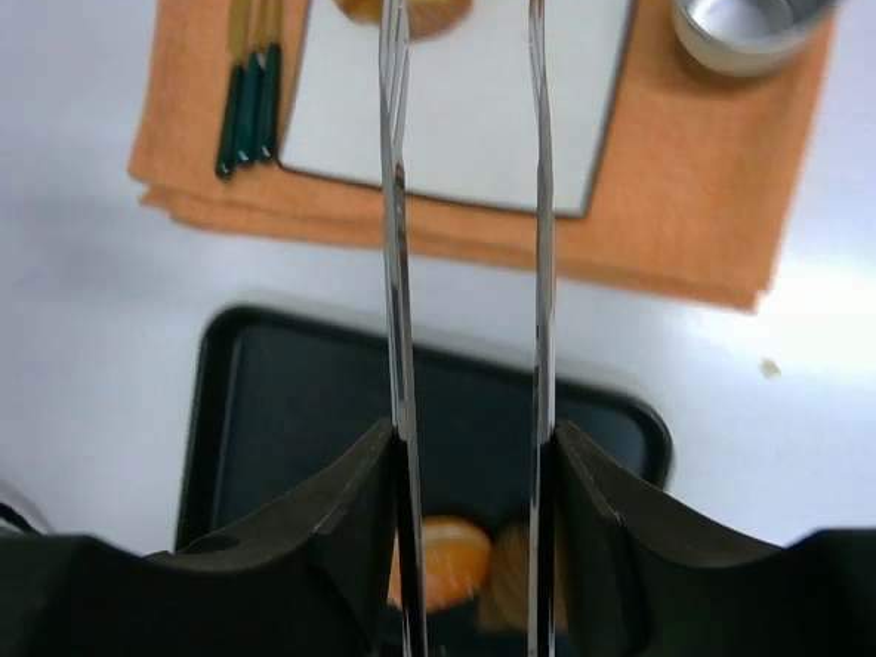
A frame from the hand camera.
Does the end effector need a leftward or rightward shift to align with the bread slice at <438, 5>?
Left.

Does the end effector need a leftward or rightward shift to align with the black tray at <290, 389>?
Left.

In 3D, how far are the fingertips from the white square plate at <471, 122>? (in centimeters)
27 cm.

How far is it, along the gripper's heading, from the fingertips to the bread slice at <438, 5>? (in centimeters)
31 cm.

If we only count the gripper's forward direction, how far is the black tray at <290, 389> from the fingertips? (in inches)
7 in.

